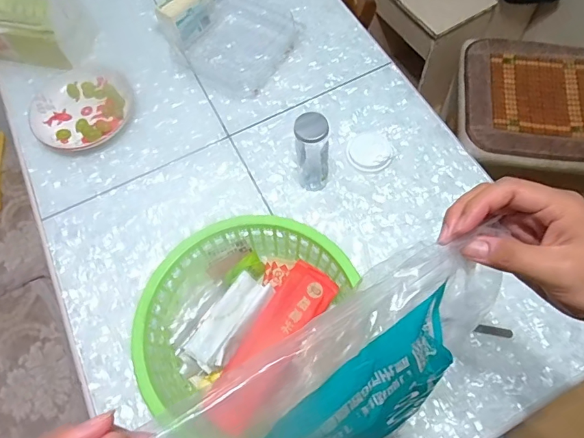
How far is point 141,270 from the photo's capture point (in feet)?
2.44

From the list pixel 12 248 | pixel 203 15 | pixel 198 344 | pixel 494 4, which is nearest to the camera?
pixel 198 344

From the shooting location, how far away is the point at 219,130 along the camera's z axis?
2.779 feet

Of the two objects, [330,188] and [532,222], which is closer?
[532,222]

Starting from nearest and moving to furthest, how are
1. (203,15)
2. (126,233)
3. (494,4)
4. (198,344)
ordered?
(198,344) → (126,233) → (203,15) → (494,4)

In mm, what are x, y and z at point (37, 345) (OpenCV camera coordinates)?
(-586, 291, 982)

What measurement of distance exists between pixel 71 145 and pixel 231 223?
41.3 centimetres

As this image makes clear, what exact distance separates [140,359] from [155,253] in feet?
0.73

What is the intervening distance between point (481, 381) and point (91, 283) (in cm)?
65.4

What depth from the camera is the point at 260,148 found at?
0.82 meters

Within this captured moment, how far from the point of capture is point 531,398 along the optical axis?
622mm

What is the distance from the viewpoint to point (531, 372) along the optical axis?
633mm

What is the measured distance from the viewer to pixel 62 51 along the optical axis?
87.1cm

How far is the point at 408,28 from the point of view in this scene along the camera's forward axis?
1.42 meters

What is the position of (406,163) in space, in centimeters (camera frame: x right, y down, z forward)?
(21.6, -10.6, 78.9)

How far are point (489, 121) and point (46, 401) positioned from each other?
1294 millimetres

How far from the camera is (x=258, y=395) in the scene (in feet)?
2.00

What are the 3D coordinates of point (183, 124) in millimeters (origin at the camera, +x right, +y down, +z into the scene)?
(-221, -192, 859)

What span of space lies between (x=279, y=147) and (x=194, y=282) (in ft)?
1.03

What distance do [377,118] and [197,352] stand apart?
0.55 m

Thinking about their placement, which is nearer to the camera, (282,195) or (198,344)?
(198,344)

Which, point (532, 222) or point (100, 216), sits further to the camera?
point (100, 216)

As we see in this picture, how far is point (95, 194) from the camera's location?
0.81 meters
